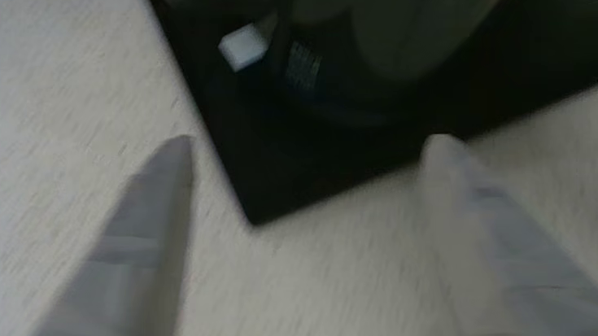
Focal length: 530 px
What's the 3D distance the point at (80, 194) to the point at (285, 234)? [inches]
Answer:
4.7 in
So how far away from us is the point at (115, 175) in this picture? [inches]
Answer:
11.9 in
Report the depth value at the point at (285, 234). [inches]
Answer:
11.8 in
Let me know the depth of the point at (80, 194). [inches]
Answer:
11.7 in
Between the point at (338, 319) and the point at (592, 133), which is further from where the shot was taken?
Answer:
the point at (592, 133)
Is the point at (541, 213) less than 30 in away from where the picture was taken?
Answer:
yep
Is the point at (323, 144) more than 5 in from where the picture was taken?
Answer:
yep
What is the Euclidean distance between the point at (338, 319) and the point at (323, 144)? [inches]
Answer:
3.9 in
